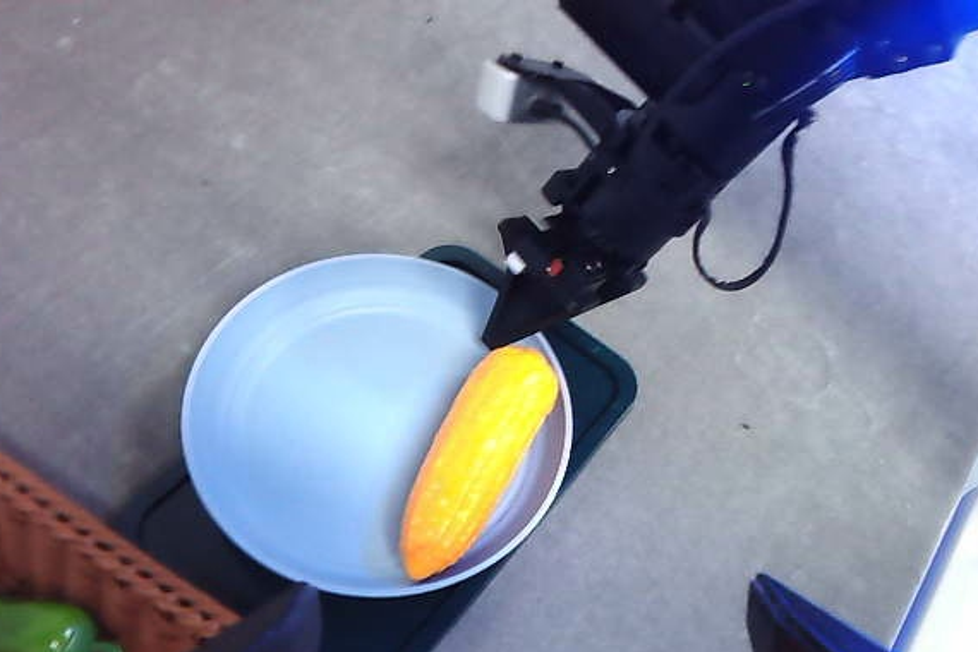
Up or down, and how much, to bring the fingers in line with the green pepper in the wrist camera picture? Reply in plain English.
Should be 131 mm down.

distance left right from fingers to the corn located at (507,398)? Reply in plain English.
17 mm left, approximately.

how far left or right do the fingers have to go to be in line with the green pepper
Reply in plain English.
Something like 217 mm left.

